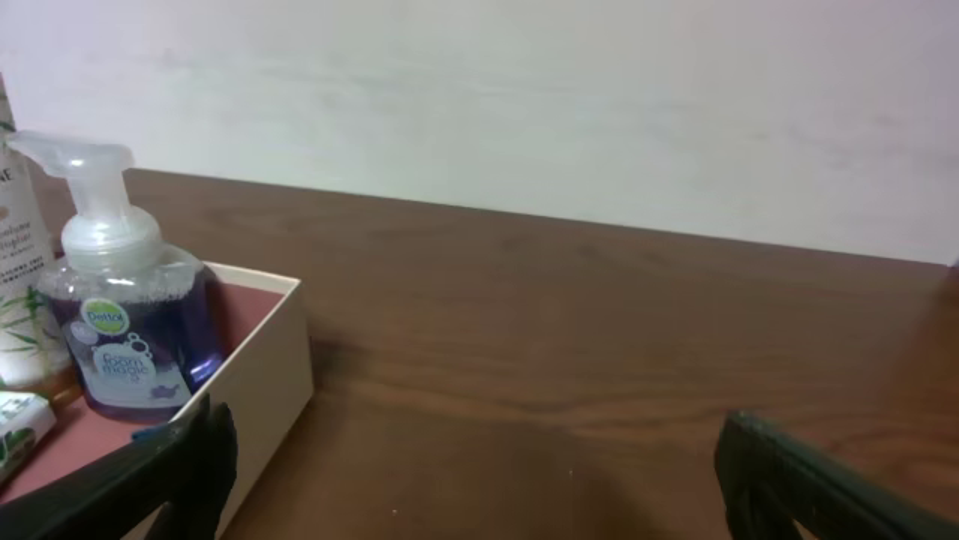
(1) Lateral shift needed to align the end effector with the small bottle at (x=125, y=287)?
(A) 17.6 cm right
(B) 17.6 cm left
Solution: (B) 17.6 cm left
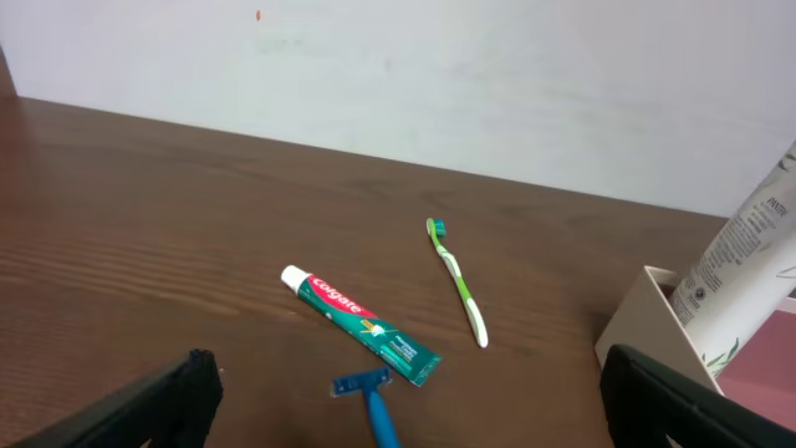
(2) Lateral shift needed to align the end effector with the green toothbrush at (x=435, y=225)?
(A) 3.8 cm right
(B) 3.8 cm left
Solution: (A) 3.8 cm right
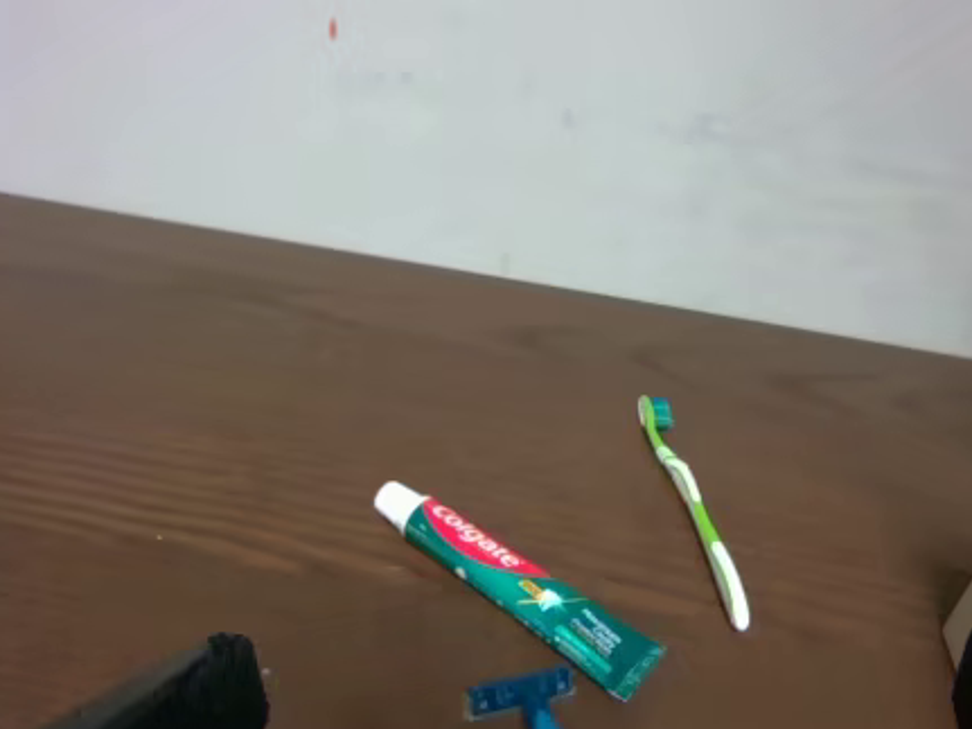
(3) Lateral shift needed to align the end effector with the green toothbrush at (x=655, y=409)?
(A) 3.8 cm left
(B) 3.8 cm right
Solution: (B) 3.8 cm right
